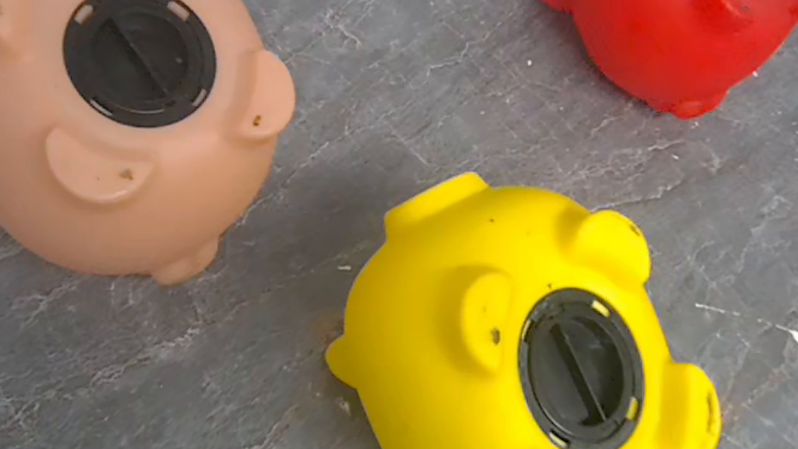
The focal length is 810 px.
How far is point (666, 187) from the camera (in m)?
0.406
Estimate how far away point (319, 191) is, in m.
0.347
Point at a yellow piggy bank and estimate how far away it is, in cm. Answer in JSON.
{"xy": [501, 354], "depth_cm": 22.3}
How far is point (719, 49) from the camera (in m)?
0.359
